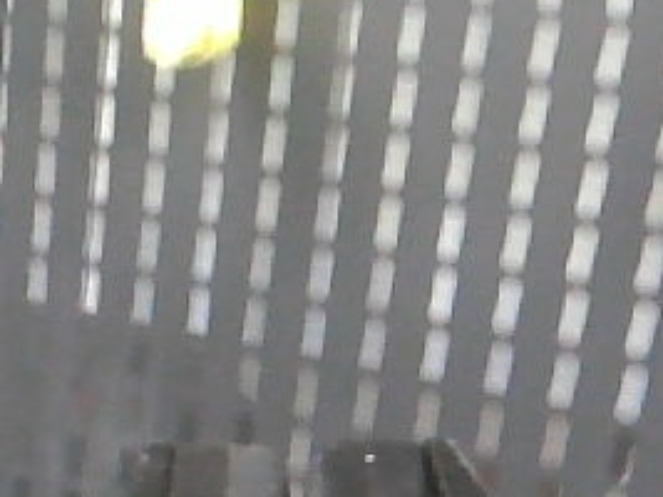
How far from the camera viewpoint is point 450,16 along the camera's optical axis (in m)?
0.299

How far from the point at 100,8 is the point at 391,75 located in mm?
80

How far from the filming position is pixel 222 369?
0.330 meters

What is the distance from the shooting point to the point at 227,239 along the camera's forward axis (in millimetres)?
324

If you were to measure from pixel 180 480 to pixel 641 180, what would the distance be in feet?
0.691

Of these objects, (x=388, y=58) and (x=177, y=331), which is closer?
(x=388, y=58)

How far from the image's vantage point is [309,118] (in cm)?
31.3

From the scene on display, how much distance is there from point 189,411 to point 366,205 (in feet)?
0.248

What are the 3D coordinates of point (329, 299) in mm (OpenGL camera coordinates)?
(-1, -13, -319)

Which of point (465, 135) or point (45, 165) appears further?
point (45, 165)

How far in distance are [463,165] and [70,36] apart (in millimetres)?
111

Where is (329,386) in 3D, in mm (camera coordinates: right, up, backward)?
(-1, -36, -323)

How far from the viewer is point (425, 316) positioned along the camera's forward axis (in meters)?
0.314

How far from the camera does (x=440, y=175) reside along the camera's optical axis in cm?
30.7

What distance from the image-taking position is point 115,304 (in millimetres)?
335

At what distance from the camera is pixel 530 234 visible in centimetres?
30.3

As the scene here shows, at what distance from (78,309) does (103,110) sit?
56 millimetres

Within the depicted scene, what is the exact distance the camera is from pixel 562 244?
0.301m

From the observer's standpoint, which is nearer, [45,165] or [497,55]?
[497,55]

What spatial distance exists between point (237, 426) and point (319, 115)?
87mm

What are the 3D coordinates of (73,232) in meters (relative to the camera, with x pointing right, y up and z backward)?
(-0.071, 0.004, -0.335)
